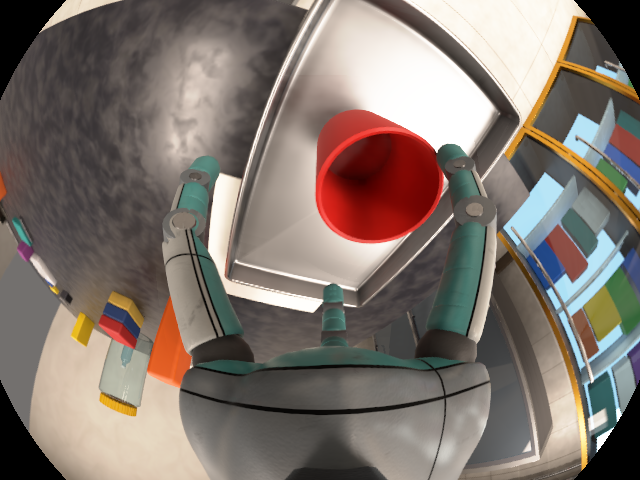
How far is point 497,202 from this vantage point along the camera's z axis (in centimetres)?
30.1

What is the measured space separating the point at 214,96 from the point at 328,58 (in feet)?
0.444

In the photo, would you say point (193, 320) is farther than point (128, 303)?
No

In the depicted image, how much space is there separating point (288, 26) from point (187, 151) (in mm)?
200

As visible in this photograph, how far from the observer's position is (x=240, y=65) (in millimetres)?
163

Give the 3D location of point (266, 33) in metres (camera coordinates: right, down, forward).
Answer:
(-0.056, -0.218, 0.140)

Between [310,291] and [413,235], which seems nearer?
[413,235]

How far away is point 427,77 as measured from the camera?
6.65 inches

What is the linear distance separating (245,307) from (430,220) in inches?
18.39

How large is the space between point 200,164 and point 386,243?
316 millimetres

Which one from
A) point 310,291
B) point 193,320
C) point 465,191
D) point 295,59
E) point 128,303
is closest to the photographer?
point 193,320

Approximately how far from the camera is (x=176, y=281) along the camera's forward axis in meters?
0.054

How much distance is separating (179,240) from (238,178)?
22.4cm

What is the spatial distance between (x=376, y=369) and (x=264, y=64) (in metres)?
0.261

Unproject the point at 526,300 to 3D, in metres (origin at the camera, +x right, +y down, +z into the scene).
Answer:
(2.462, 0.721, 1.568)

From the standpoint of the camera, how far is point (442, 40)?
0.395ft

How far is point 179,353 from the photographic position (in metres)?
0.254

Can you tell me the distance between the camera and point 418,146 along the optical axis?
0.121 m

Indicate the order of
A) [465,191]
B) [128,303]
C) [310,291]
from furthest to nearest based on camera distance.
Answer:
[128,303] → [310,291] → [465,191]

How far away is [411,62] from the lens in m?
0.159

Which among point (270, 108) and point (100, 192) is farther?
point (100, 192)

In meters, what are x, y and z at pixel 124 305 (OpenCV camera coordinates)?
(-0.660, 0.221, 0.468)

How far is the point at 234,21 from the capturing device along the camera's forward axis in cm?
12.3
